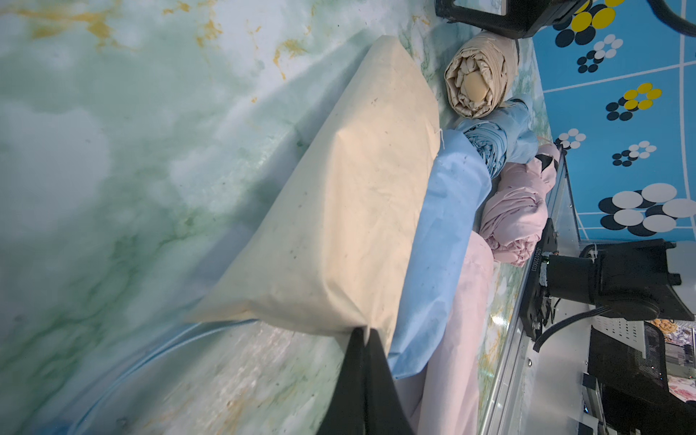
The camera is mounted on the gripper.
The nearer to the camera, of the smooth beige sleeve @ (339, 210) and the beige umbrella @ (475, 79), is the smooth beige sleeve.
